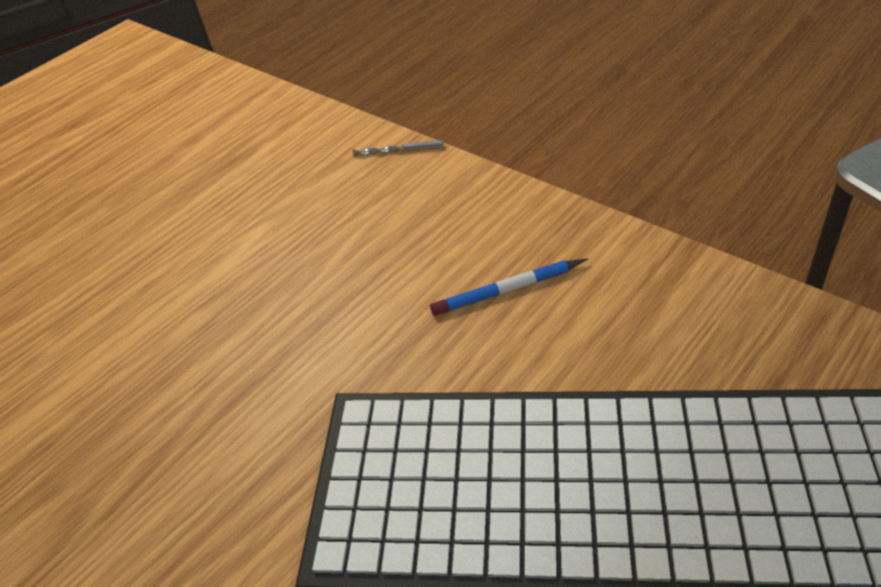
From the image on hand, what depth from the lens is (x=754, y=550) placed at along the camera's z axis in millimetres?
394

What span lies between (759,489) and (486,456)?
149 millimetres

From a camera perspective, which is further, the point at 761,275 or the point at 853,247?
the point at 853,247

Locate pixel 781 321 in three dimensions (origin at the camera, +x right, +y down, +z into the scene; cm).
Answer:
(22.7, 1.9, 51.4)

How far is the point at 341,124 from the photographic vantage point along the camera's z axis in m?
0.74

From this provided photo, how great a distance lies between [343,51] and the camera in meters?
2.48

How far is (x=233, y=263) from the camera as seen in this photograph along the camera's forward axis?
62.2 centimetres

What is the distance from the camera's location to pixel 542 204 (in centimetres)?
62.6

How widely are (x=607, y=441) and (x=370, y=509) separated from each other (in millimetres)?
142

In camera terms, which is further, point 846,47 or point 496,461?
point 846,47

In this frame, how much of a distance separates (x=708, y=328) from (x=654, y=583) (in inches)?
7.48

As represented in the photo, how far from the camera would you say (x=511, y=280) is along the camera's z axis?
0.56 m

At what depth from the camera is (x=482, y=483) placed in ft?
1.44

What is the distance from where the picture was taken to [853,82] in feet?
6.68

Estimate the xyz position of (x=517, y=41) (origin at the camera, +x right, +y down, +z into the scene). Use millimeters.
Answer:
(237, -780, 2394)

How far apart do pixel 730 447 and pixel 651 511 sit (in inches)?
2.42
